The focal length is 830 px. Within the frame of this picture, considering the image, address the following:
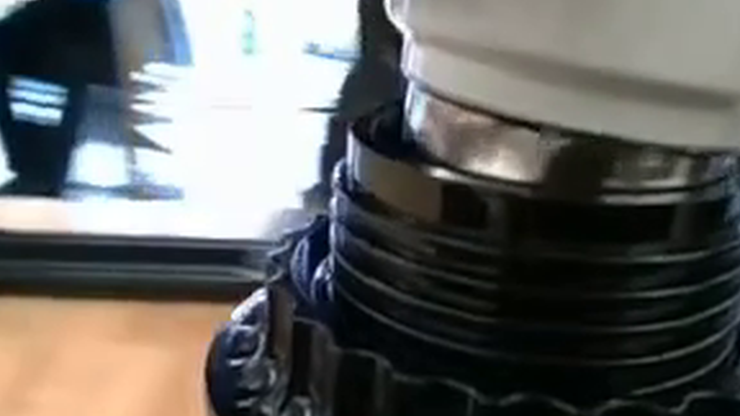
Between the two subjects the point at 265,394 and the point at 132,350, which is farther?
the point at 132,350

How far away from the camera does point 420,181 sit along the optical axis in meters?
0.065

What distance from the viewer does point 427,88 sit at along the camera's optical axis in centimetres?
6.5

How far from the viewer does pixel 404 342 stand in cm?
6.7

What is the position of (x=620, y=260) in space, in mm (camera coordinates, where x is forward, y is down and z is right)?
(63, 4, 19)

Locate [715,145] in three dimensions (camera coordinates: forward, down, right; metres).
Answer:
(0.060, -0.005, 0.025)

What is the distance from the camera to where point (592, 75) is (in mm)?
59

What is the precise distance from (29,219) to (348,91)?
335mm

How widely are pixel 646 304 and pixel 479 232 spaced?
0.014m

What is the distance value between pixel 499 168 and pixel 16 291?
25.60 inches

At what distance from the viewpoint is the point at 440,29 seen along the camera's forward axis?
0.203 ft

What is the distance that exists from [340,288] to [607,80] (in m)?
0.028

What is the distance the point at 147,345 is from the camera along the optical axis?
573 millimetres

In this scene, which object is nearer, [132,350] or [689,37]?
[689,37]

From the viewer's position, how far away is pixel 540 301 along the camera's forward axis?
0.063 m

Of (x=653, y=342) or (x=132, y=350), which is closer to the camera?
(x=653, y=342)

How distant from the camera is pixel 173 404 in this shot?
51.4cm

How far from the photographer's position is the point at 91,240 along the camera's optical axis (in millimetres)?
692

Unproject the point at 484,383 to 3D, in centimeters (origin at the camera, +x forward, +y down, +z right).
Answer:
(6.4, 1.4, 0.9)
